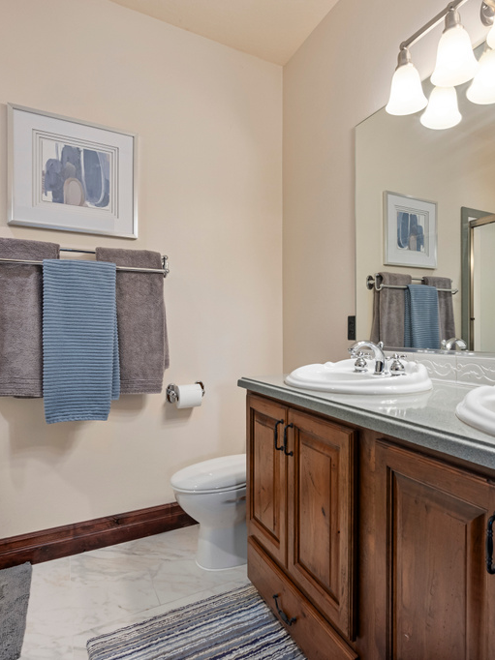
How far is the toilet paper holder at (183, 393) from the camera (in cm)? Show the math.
Edge pixels: (166, 397), (205, 393)
True size ≈ 19.4 cm
Size in pixels = sqrt((205 - 166)^2 + (397 - 393)^2) = 39 px
Focal length ≈ 430 px
Distance from the camera = focal length * true size / size in pixels = 430 * 19.4 / 39 = 213.9 cm
